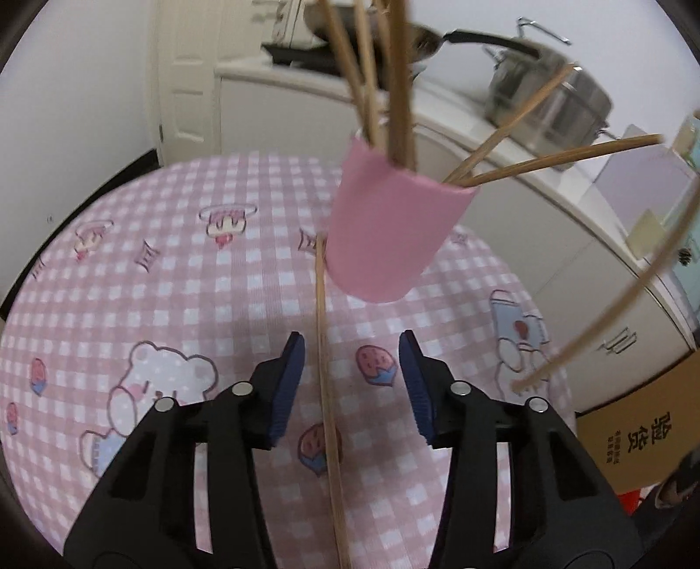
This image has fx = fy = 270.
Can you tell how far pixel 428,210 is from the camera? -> 13.3 centimeters.
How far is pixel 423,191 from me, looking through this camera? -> 12.3 centimeters.
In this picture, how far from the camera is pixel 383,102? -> 34.8 centimeters.
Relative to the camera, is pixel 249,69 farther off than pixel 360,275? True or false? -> True.
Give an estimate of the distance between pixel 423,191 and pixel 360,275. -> 8.0 centimeters.
